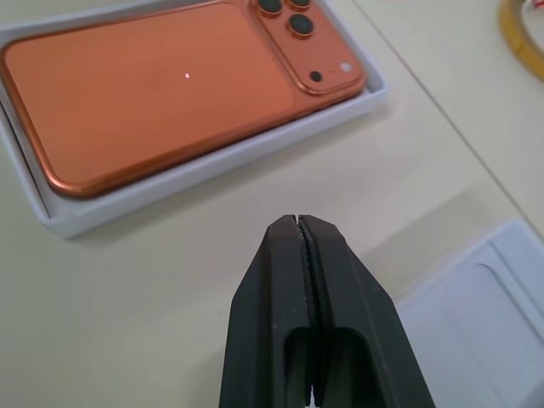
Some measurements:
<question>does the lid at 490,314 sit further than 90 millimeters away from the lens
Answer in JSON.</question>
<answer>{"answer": true}</answer>
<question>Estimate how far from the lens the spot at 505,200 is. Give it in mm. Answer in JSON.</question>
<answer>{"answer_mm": 212}</answer>
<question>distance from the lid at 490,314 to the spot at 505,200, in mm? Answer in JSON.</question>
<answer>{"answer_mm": 80}</answer>
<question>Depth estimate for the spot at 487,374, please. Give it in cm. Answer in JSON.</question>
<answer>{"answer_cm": 16.2}</answer>
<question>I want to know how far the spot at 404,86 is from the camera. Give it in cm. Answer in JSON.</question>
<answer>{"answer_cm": 23.0}</answer>
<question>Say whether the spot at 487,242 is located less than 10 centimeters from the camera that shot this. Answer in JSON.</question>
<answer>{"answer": false}</answer>
